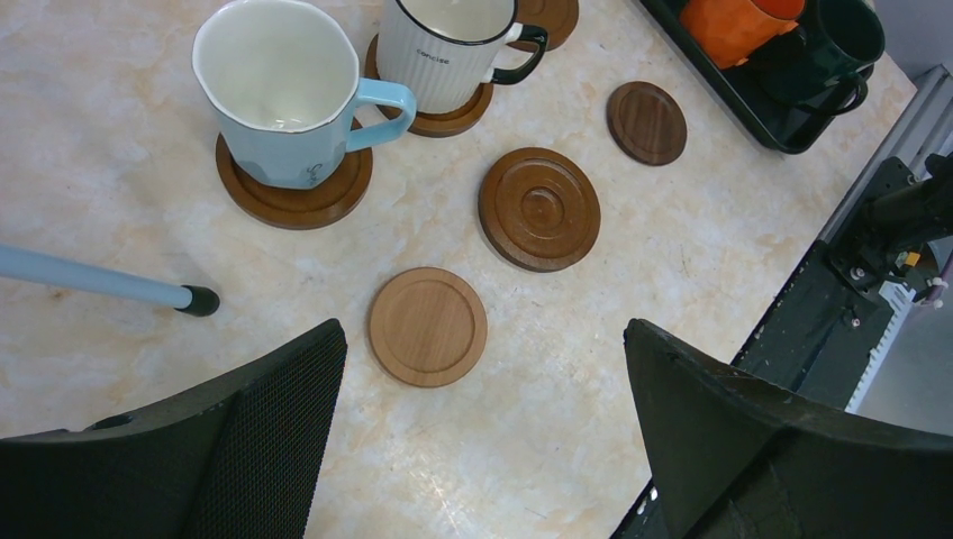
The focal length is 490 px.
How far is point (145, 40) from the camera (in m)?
0.354
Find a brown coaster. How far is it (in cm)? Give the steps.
Pixel: (541, 218)
Opposite edges: (494, 165), (585, 255)
Apparent size = √((585 − 494)² + (255 − 165)²) = 128 px
Real size ≈ 10.9 cm
Depth = focal length × real size ÷ apparent size = 490 × 10.9 ÷ 128 = 41.7 cm
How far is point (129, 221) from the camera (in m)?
0.324
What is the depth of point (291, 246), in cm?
35.3
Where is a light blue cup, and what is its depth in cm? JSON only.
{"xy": [286, 89], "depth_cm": 32.7}
